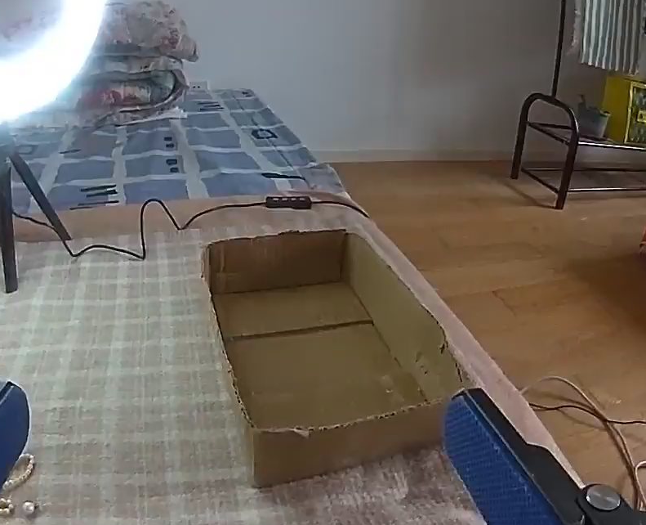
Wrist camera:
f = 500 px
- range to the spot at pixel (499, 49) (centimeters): 197.0
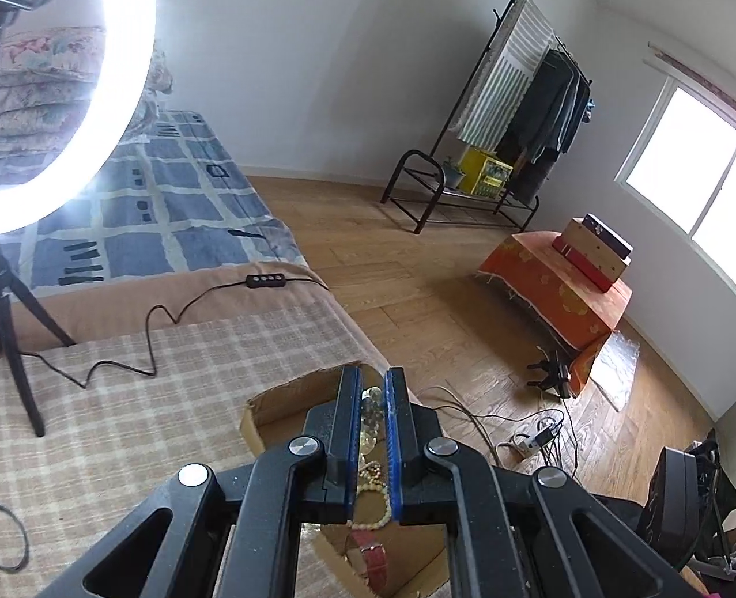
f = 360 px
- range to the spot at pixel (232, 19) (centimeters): 100.7
